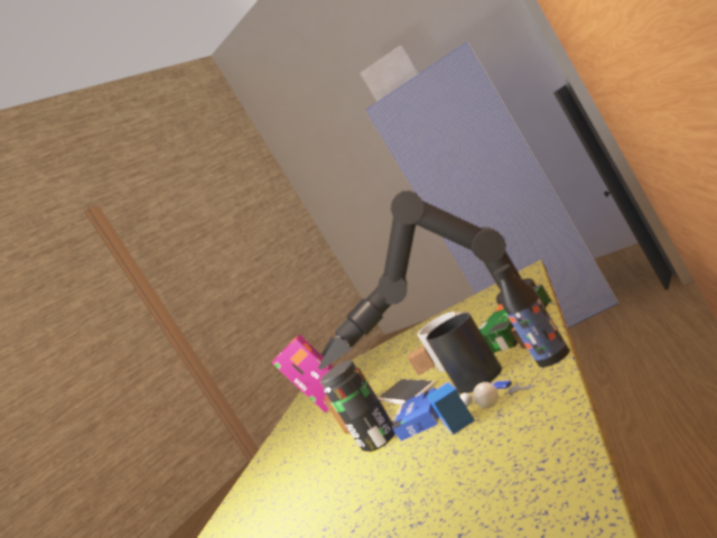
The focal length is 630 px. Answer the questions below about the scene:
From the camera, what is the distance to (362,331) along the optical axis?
149.2 centimetres

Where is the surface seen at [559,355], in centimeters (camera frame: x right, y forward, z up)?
(32.1, 100.2, -13.9)

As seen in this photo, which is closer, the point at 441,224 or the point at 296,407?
the point at 441,224

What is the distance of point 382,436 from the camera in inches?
42.92

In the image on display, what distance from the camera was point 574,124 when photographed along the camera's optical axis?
2563mm

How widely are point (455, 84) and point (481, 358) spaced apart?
1.92m

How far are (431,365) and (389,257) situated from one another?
0.915 feet

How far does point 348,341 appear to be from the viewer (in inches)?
58.11

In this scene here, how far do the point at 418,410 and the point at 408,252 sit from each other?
47.5 cm

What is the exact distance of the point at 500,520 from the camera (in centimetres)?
70.3

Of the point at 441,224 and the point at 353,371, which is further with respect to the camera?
the point at 441,224

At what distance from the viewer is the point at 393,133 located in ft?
9.30

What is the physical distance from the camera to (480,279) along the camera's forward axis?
9.543 feet

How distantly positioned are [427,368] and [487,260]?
27.0cm

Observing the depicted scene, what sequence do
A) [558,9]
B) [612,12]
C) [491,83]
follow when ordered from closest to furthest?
[612,12], [558,9], [491,83]

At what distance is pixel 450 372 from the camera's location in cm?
110.2

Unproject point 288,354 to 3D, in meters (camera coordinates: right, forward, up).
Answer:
(-0.163, 1.456, -0.199)

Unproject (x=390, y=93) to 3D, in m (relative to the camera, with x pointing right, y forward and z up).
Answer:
(0.143, 2.799, 0.783)

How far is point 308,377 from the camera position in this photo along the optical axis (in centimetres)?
146.1

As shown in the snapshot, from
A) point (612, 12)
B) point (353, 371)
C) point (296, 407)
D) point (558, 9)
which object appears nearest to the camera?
point (612, 12)

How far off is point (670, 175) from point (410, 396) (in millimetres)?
654

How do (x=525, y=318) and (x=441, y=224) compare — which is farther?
(x=441, y=224)

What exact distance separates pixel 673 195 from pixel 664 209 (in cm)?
19.1
